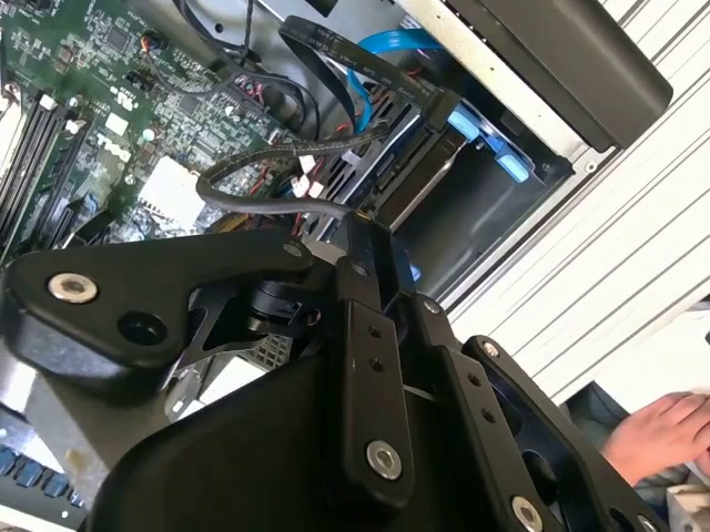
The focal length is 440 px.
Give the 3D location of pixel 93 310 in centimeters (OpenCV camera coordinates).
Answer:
(-4.1, 0.7, 6.8)

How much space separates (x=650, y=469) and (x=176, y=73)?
0.762 meters

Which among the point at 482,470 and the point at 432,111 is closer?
the point at 482,470

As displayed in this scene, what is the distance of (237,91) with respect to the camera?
0.312 meters

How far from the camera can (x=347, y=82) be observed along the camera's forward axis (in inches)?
8.57

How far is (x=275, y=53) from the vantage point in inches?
12.23

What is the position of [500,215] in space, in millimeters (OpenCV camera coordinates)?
(76, -25, 227)

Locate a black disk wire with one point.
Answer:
(256,202)

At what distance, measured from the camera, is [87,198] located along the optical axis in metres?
0.350

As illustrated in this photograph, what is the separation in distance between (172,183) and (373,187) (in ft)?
0.648

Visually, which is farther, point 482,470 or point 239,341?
point 239,341

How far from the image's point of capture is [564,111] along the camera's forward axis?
0.177 meters

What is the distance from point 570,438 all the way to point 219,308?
0.081 m

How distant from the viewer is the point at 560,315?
427 millimetres

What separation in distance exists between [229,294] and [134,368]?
32 millimetres

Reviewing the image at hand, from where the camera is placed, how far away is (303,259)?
0.359ft

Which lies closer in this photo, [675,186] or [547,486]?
[547,486]

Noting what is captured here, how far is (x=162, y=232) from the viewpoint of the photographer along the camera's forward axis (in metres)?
0.366
